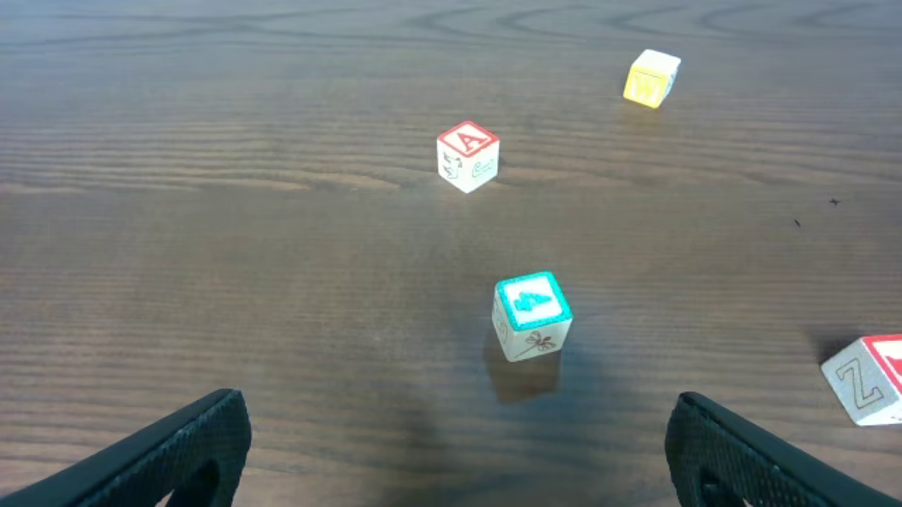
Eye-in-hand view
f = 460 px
Query: If this photo were mirrored horizontally, on which side of the gripper would the pale yellow block seen at x=651, y=78 appear, left or right?
Result: left
Query: For which would a laser rangefinder at the camera measure a shorter light flight time: the green block seen at x=532, y=316 or the pale yellow block seen at x=651, y=78?
Result: the green block
Query: If this photo were placed immediately to the right of another photo, would the pale yellow block seen at x=651, y=78 be closer to the join than to this photo's outer edge?
Result: no
Query: Which has less clearance from the photo's top edge, the green block seen at x=532, y=316 or the pale yellow block seen at x=651, y=78?
Result: the pale yellow block
